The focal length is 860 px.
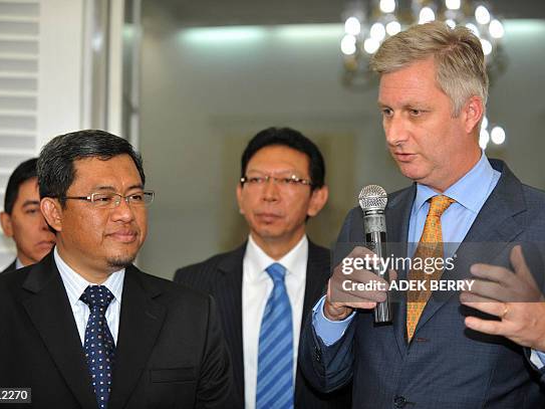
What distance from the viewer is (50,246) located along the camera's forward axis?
3.60m

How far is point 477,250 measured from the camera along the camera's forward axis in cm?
206

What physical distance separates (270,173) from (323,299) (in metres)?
1.36

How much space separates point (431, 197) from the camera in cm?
239

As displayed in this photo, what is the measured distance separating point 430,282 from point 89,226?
1063 mm

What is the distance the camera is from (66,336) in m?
2.45

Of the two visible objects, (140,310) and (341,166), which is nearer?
(140,310)

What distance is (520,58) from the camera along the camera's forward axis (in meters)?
6.94

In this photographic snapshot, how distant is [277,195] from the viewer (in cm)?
358

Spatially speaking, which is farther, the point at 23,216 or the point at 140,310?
the point at 23,216

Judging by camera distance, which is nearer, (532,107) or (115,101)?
(115,101)

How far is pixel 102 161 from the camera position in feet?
8.68

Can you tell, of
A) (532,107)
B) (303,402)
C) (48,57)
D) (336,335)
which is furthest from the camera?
(532,107)

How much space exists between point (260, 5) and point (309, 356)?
4975 millimetres

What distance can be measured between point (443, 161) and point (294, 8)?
16.0 ft

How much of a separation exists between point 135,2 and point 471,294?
10.00 ft

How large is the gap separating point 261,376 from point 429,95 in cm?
142

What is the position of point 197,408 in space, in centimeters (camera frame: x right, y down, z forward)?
(-23, 61, 258)

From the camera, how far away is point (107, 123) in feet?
13.6

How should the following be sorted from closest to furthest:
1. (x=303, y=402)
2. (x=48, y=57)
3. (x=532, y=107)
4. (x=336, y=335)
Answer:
(x=336, y=335) → (x=303, y=402) → (x=48, y=57) → (x=532, y=107)

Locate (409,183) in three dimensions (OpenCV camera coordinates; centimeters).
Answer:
(106, -16, 670)

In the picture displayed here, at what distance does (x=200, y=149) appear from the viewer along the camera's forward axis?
6.94 m

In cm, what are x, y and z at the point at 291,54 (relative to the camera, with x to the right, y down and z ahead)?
(16, -123, 709)
